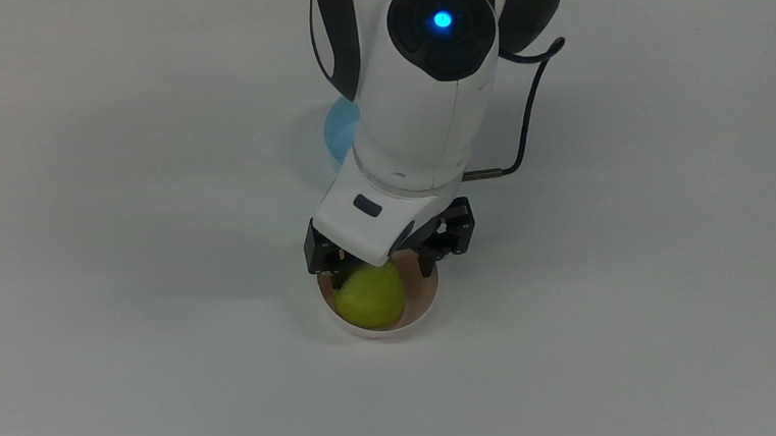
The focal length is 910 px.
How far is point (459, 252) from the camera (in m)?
0.827
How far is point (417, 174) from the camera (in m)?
0.645
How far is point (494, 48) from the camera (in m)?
0.567
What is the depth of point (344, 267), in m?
0.820
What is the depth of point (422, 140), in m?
0.602
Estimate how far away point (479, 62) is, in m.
0.561
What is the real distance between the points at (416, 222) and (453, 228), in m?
0.128
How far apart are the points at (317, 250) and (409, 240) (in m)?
0.085
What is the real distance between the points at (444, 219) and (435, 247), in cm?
4.1
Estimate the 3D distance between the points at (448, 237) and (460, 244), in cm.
1.7
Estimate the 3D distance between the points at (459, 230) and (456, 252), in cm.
4.1
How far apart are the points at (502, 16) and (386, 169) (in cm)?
13.5
